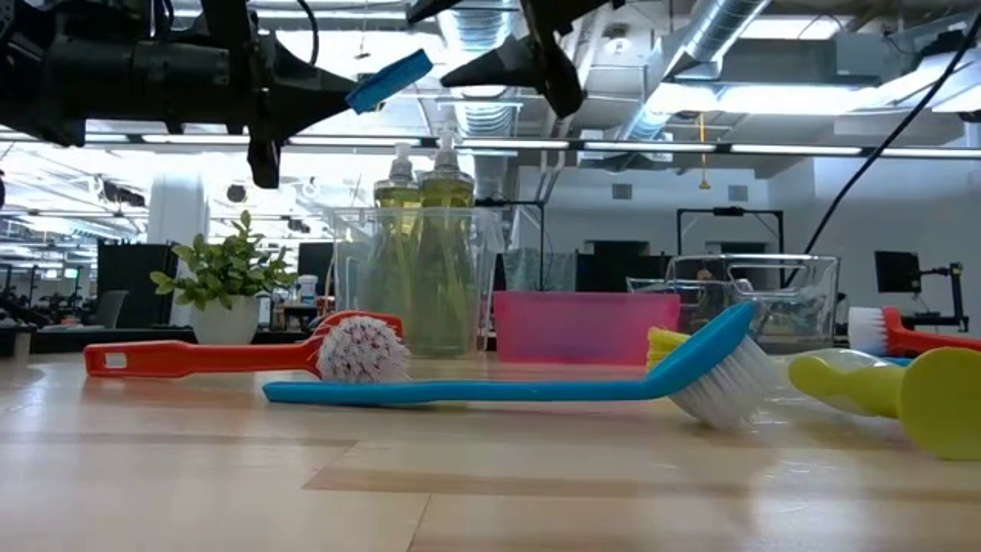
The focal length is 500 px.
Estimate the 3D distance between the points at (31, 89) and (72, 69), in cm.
4.6
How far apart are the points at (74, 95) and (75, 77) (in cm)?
1.3
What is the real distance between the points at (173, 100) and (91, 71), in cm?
5.0
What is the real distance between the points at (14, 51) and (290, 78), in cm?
17.9
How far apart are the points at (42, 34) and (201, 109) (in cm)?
11.5
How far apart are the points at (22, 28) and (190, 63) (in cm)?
10.7
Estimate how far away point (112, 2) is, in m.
0.353
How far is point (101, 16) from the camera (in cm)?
35.6
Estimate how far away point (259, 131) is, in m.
0.404
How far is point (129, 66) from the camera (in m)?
0.346
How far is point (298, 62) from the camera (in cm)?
39.1
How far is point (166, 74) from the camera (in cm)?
35.1
